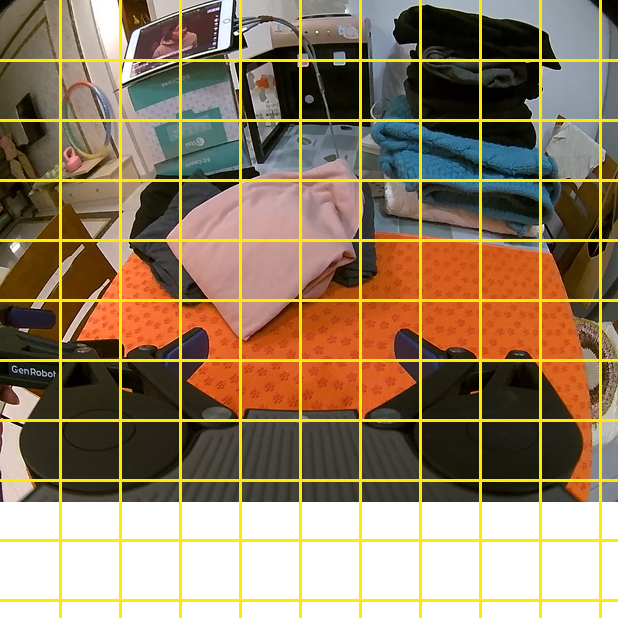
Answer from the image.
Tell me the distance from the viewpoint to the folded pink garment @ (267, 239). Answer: about 34.0 cm
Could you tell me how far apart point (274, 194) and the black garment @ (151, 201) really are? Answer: about 25.5 cm
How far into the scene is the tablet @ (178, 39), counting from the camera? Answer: about 31.7 cm
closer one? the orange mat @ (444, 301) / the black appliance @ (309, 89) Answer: the orange mat
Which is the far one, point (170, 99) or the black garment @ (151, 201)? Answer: the black garment @ (151, 201)
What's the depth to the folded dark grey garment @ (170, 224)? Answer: about 41.7 cm
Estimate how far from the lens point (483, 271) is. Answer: about 37.4 cm
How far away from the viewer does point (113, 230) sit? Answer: about 199.9 cm
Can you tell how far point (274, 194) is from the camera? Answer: about 38.9 cm
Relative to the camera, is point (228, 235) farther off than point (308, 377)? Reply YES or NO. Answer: YES
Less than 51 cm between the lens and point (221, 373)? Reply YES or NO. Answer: YES
